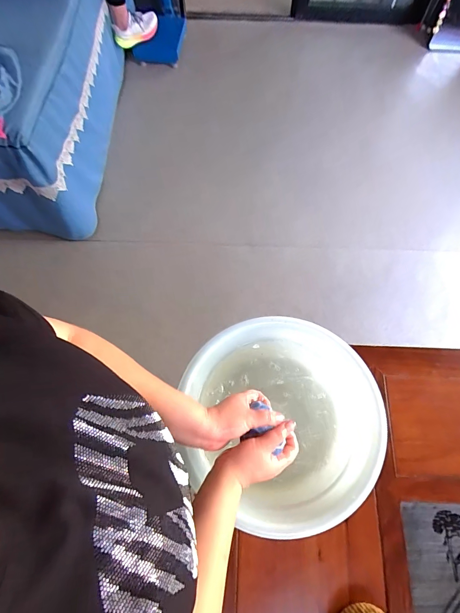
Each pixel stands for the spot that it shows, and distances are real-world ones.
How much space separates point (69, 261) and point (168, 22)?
5.304ft

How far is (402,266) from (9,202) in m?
1.856

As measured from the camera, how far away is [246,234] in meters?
2.082

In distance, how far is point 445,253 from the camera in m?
1.625

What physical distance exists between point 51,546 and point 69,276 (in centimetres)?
165.2

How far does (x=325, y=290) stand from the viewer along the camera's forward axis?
64.25 inches

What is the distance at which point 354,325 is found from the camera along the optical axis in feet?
5.228

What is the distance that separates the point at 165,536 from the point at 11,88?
60.51 inches

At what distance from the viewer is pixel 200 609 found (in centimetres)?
32.8

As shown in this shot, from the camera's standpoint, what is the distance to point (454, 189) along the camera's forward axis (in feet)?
6.057

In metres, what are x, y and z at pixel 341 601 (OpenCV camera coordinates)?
(0.210, 0.555, 0.545)

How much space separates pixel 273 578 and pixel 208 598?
0.308m

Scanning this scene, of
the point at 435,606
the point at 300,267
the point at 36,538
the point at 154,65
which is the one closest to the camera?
the point at 36,538

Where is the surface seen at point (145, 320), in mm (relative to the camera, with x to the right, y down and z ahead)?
(-458, 84, 1741)

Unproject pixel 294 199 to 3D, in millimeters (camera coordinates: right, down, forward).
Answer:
(397, -640, 1953)

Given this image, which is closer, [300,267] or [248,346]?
[248,346]

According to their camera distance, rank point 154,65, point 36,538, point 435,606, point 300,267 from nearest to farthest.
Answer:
point 36,538, point 435,606, point 300,267, point 154,65

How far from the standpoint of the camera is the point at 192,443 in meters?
0.434

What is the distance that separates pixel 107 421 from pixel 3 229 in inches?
68.52

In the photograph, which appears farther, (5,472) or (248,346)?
(248,346)

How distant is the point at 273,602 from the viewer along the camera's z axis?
0.550 m

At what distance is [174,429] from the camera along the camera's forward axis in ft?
1.398
